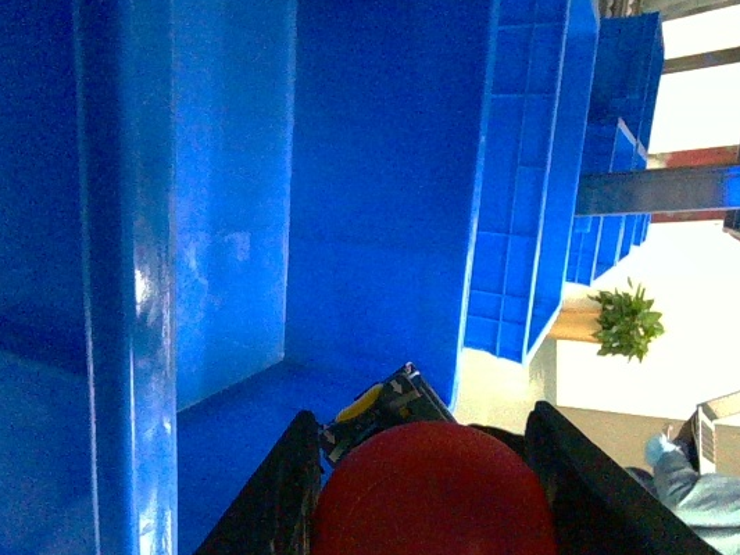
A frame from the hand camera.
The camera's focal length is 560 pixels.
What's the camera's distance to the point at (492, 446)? Looks like 0.08 m.
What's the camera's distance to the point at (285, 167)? Looks like 0.47 m.
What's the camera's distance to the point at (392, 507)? Looks like 0.08 m.
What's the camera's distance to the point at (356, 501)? Looks like 0.08 m.
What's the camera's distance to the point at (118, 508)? Looks like 0.14 m.
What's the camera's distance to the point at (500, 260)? Looks like 0.60 m.
